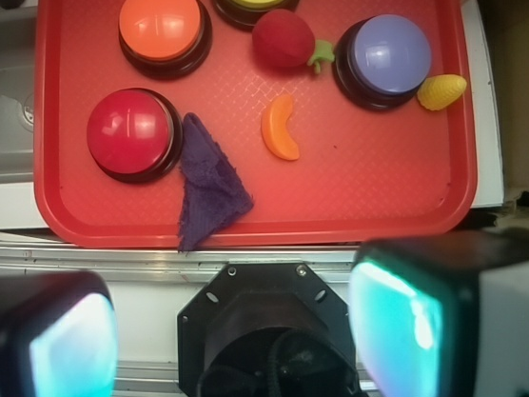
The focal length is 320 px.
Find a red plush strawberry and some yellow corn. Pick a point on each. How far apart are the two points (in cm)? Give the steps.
Red plush strawberry: at (284, 38), depth ≈ 25.2 cm
Yellow corn: at (441, 91), depth ≈ 26.8 cm
Offset in the image plane ≈ 14.8 cm
Depth offset = 26.8 - 25.2 = 1.6 cm
Straight-line distance = √(offset in the image plane² + depth offset²) = √(14.8² + 1.6²) = 14.9 cm
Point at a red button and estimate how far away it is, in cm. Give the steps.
Location: (129, 131)
Edge pixels: (133, 89), (133, 183)
Size in the image = 183 - 89 = 94 px
Actual size ≈ 8.1 cm
Depth = focal length · actual size / size in the image = 320 · 8.1 / 94 = 27.6 cm
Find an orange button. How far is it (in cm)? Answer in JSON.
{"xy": [163, 25], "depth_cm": 25.9}
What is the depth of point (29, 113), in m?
0.297
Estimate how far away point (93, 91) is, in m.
0.289
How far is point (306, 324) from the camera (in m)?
0.212
